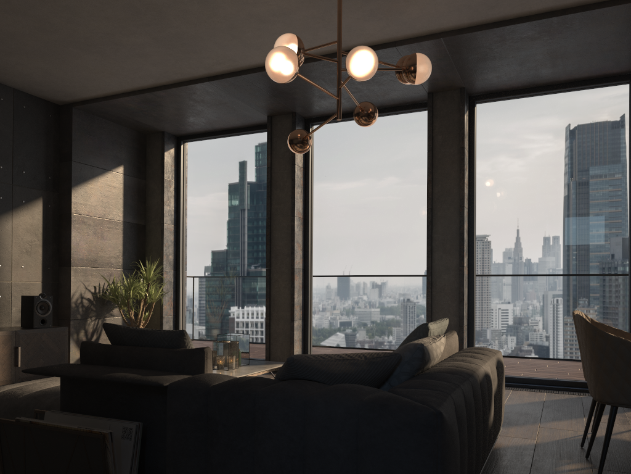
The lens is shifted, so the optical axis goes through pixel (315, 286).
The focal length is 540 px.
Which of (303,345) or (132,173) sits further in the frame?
(132,173)

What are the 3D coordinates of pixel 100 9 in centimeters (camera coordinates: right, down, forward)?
(-162, -209, 410)

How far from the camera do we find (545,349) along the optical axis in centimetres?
542

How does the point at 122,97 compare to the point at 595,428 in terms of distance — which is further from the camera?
the point at 122,97

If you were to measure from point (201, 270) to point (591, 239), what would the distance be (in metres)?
4.61

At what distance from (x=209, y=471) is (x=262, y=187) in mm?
5100

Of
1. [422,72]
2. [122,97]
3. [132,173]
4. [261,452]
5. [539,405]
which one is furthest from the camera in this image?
[132,173]

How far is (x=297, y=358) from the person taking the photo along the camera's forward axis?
213cm

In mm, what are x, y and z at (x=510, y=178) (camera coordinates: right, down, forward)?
(1999, -1108, 5577)

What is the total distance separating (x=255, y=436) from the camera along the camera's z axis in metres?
2.02

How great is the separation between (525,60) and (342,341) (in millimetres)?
3414

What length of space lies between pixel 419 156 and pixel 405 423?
4.68 metres

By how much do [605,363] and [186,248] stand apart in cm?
564

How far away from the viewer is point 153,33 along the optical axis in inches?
177

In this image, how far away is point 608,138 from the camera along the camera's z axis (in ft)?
17.1

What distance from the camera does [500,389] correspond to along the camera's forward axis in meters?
3.19

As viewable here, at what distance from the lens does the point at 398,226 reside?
6.06m

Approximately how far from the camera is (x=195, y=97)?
5.84 m

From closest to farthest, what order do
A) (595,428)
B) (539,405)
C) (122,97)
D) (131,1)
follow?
(595,428)
(131,1)
(539,405)
(122,97)

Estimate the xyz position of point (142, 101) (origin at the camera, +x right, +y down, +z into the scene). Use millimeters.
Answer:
(-1902, -2030, 5966)

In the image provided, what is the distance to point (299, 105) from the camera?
6.07 m

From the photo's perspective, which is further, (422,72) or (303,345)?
(303,345)

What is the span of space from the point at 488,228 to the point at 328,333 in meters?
2.16
